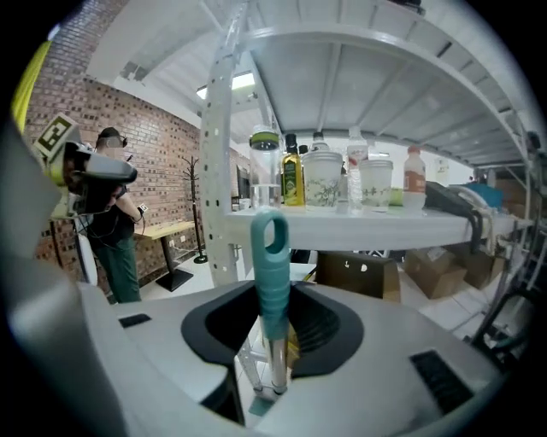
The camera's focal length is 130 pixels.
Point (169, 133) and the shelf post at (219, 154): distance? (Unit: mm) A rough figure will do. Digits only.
2410
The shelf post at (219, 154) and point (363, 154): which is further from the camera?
point (363, 154)
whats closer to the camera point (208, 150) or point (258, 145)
point (208, 150)
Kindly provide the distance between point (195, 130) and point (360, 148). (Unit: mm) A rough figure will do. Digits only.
2917
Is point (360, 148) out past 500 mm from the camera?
nope
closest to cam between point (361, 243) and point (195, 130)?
point (361, 243)
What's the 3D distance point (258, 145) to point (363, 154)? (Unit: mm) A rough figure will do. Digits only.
268
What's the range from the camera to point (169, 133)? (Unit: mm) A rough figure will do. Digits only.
1509
